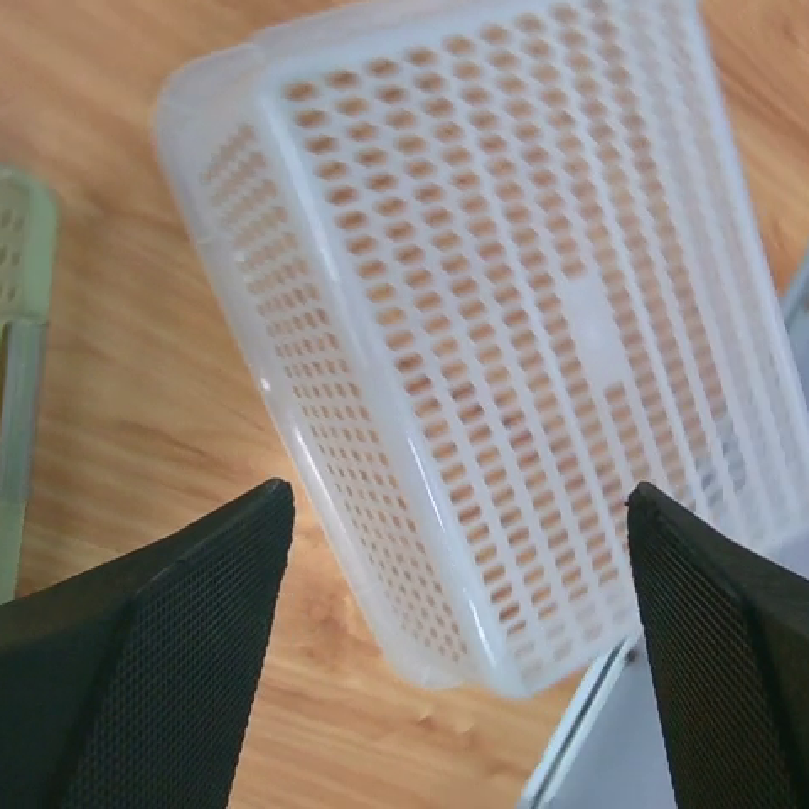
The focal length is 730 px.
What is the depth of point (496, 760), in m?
0.43
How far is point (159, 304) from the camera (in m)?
0.34
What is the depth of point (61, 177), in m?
0.32
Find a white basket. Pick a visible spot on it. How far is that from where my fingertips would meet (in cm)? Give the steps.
Where the fingertips would meet: at (458, 496), depth ≈ 14.9 cm
White basket: at (450, 164), depth ≈ 27.9 cm
Forward = object depth − fingertip depth = 27.9 − 14.9 = 13.0 cm
Right of the fingertips ≈ -0.8 cm
Down from the fingertips ≈ -11.0 cm
Straight-line distance = √(forward² + right² + down²) = √(13.0² + (-0.8)² + (-11.0)²) = 17.0 cm
